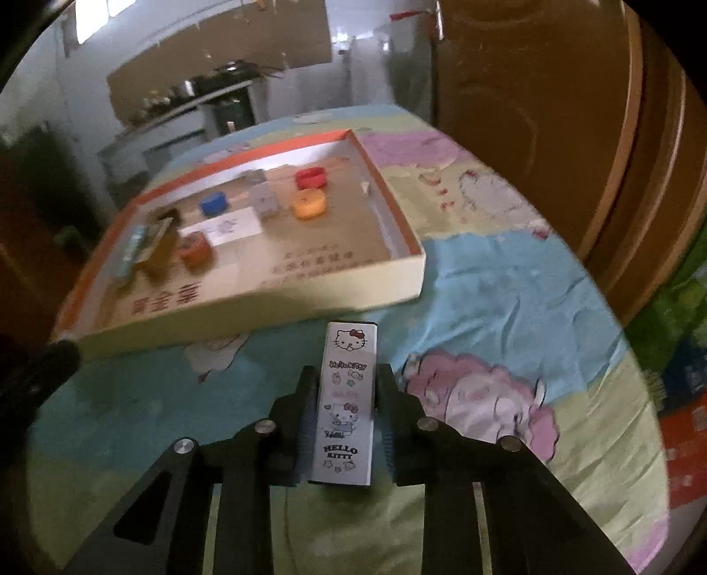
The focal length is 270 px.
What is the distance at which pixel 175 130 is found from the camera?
1.16 metres

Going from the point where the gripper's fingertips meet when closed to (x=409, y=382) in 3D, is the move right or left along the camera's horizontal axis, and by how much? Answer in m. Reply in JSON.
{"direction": "right", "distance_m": 0.028}

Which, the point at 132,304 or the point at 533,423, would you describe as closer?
the point at 533,423

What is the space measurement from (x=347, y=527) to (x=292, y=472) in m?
0.06

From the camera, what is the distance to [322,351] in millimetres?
140

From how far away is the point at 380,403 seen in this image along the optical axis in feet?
0.33

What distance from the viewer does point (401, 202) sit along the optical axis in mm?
216

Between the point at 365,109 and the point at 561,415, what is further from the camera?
the point at 365,109

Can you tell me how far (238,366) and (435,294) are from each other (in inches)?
4.67

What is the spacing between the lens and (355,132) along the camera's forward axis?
1.174ft

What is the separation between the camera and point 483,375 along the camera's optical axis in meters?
0.12

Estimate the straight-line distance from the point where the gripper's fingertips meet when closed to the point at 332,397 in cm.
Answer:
2.1

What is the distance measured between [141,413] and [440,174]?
0.33 m

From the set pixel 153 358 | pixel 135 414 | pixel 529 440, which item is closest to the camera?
pixel 529 440

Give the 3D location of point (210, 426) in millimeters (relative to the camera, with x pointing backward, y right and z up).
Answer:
(-120, -73, -65)

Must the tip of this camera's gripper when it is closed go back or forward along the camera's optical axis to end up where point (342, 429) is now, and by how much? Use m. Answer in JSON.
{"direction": "back", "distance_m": 0.027}

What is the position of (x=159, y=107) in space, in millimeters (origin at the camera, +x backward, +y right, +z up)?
(-1043, -1166, 1203)

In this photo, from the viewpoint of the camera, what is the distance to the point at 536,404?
0.350ft

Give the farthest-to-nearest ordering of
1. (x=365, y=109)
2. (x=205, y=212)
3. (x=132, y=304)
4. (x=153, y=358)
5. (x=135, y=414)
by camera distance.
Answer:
1. (x=365, y=109)
2. (x=205, y=212)
3. (x=132, y=304)
4. (x=153, y=358)
5. (x=135, y=414)

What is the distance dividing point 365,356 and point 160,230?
0.731ft

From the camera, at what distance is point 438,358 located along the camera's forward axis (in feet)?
0.43

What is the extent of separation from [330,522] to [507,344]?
0.407ft

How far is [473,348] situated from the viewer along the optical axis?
13.1 centimetres

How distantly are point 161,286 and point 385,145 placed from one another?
30.3 cm

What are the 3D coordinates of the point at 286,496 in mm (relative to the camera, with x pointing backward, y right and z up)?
(-97, -28, -86)

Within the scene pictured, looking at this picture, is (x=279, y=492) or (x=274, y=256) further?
(x=274, y=256)

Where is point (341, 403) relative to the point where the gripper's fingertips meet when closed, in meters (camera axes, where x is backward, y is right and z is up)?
(0.021, -0.004, -0.005)
